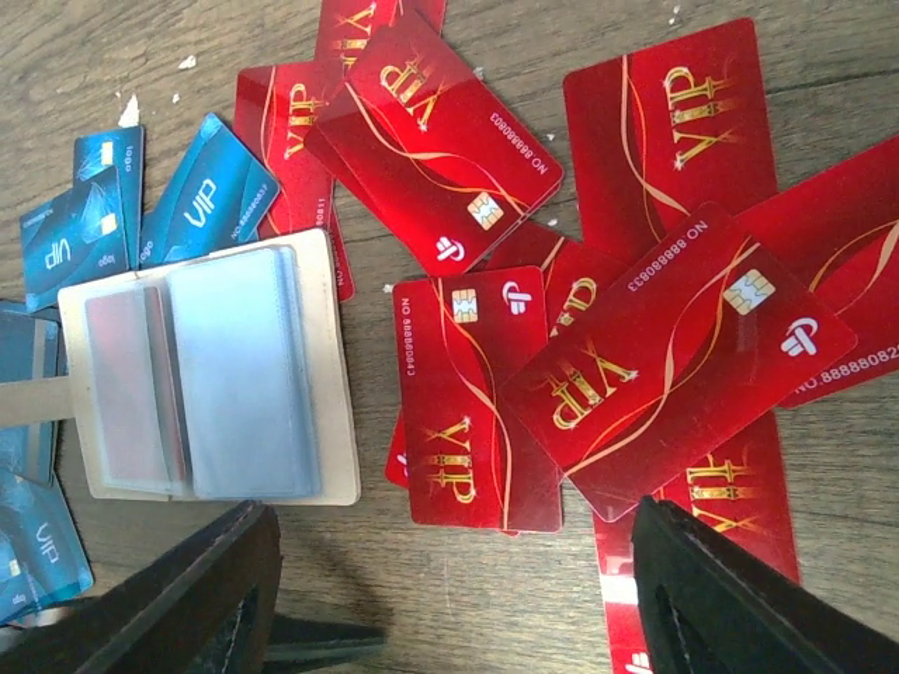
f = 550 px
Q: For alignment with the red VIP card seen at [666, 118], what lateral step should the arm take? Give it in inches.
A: 2.4 inches to the right, more or less.
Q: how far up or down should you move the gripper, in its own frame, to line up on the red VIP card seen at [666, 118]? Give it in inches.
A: For the arm to point straight at the red VIP card seen at [666, 118], its up/down shift in the end effector's frame is 2.4 inches up.
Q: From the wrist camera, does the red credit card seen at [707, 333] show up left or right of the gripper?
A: It's right for the red credit card seen at [707, 333].
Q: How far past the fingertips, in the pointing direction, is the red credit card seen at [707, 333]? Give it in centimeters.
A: 6.9 centimeters in the pointing direction.
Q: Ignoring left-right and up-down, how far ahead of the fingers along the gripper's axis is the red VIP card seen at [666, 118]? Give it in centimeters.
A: 10.0 centimeters from the fingertips.
